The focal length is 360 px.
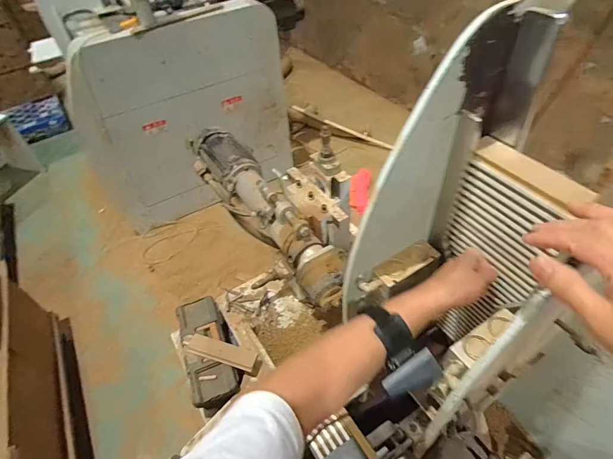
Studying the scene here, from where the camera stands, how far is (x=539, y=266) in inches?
10.28

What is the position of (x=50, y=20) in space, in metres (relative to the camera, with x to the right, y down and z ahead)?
(-1.261, -1.029, 1.782)

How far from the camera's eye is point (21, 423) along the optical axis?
3.971 feet

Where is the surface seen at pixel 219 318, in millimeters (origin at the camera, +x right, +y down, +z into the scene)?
(-232, 240, 972)

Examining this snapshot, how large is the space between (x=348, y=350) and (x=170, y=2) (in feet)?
7.895

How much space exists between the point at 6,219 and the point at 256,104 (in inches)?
65.47

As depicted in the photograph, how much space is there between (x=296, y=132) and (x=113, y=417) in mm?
1865

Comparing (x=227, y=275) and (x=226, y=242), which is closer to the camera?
(x=227, y=275)

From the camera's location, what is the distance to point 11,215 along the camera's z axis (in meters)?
2.155

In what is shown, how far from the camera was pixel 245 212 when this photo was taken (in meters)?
1.024

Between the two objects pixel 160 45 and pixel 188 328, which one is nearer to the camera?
pixel 188 328

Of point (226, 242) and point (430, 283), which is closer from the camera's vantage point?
point (430, 283)

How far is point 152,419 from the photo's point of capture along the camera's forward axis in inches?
59.02

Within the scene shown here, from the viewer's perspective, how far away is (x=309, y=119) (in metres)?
2.453

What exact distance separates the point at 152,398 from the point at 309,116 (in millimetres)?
1800

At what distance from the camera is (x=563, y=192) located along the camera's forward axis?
0.396 metres

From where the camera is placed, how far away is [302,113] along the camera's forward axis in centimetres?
241.1

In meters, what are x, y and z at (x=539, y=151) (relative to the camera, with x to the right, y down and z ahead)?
(1.220, -0.407, 1.895)

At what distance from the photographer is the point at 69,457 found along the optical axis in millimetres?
1177

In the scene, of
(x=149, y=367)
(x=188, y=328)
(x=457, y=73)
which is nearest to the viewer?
(x=457, y=73)

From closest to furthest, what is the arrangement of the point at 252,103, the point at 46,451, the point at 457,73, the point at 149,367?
the point at 457,73
the point at 46,451
the point at 149,367
the point at 252,103

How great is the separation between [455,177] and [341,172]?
14.37 inches

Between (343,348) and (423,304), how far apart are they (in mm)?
112
